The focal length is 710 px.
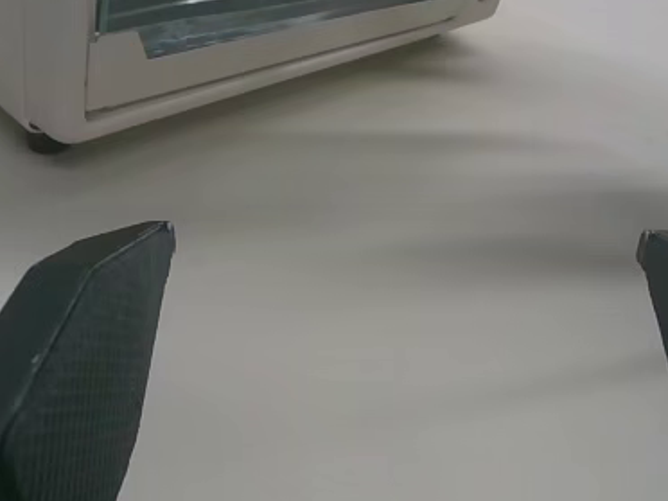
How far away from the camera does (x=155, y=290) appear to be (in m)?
0.095

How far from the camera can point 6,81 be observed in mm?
258

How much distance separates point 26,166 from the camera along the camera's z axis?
0.255m

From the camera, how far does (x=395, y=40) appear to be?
37.1 cm

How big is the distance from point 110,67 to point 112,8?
0.021 meters

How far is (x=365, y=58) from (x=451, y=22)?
0.204 feet

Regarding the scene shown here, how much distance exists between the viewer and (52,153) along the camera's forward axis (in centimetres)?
26.3

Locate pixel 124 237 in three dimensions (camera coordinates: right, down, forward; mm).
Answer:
(-26, -2, 88)

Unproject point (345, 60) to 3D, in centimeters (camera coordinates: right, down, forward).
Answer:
(0.6, -9.5, 34.8)

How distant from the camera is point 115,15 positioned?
23.5 centimetres

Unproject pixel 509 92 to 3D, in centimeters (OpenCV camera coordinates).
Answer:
(9.8, -8.8, 38.8)

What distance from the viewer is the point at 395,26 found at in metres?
0.366

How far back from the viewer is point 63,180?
0.829 feet

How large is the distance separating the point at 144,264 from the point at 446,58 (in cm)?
34.4

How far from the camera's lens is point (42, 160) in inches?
10.18
